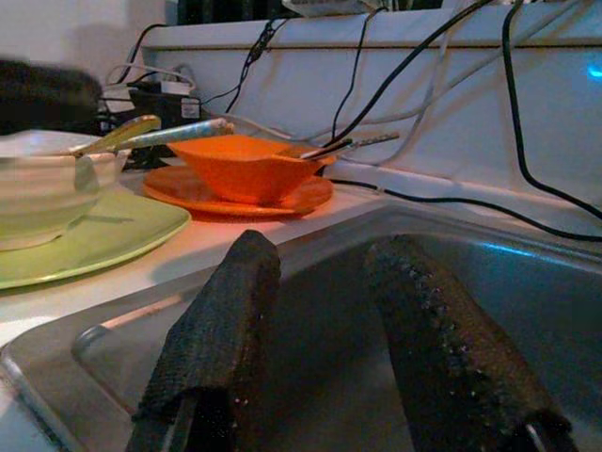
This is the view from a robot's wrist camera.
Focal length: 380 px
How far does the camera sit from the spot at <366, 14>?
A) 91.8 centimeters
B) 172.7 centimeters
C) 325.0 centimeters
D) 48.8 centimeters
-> D
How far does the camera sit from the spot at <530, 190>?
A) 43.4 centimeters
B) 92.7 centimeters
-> A
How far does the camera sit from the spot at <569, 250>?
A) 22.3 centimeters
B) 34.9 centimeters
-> B
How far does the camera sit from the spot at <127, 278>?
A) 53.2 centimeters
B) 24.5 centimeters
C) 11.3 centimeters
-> B
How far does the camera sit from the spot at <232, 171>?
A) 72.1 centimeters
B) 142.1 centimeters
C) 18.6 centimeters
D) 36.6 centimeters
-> D
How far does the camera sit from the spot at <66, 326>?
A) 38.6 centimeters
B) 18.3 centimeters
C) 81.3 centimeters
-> B
